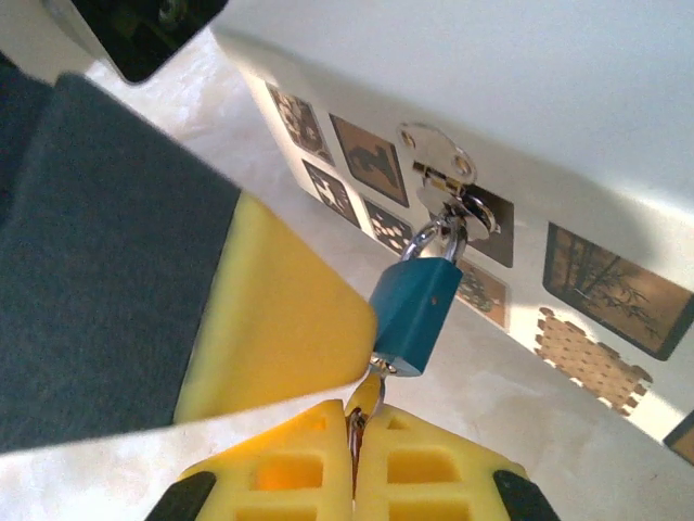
Which of these two is further from the camera: the key at (368, 394), point (183, 182)?

Looks like the key at (368, 394).

What distance is point (545, 168) from the camera at?

I'd estimate 0.079 m.

am i right that point (522, 83) is further from camera than point (461, 325)
Write 1 for yes and 0 for no.

0

Not the pixel distance, the real one: how far is the padlock at (418, 315) from the key at (368, 394)?

About 0.019 m apart.

